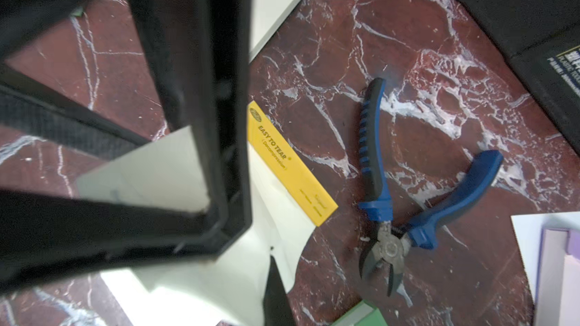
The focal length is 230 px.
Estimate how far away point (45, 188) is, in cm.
17.0
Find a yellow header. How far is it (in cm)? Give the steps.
Position in the image: (284, 163)
Endpoints: (273, 173), (297, 154)
Apparent size = sqrt((297 - 273)^2 + (173 - 154)^2) = 31 px
Actual size: about 2.0 cm
Depth = focal length * actual size / apparent size = 230 * 2.0 / 31 = 14.8 cm
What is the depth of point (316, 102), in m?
0.21
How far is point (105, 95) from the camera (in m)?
0.19
